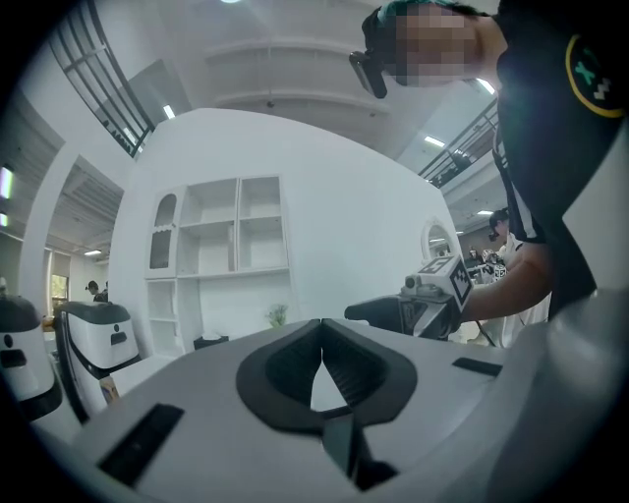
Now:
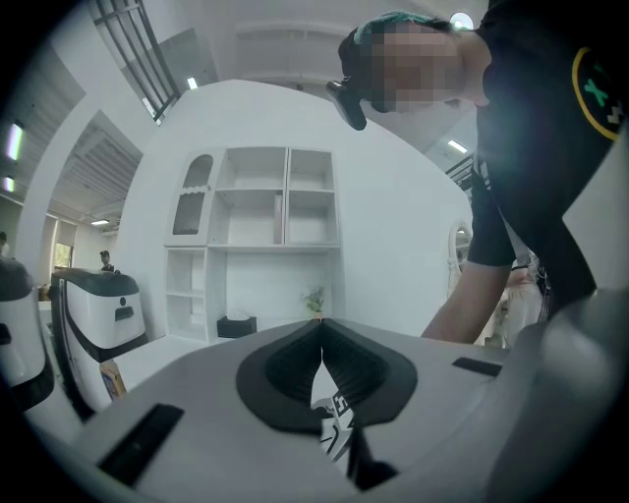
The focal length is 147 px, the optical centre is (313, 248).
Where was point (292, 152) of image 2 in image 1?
[243, 182]
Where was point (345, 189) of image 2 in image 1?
[303, 207]
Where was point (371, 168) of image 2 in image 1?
[330, 181]
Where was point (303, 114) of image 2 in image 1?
[262, 137]
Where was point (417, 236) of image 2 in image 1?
[383, 242]
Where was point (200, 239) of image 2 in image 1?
[170, 271]
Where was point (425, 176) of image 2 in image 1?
[390, 179]
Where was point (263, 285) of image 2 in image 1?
[232, 306]
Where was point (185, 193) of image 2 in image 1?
[156, 231]
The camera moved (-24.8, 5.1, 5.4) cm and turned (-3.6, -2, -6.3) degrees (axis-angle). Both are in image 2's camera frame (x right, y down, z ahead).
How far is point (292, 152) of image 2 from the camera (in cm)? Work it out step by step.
In image 1: (243, 182)
Lens distortion: too large to triangulate
Depth ≈ 83.4 cm
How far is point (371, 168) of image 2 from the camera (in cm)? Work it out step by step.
In image 1: (330, 181)
Lens distortion: too large to triangulate
Depth ≈ 115.8 cm
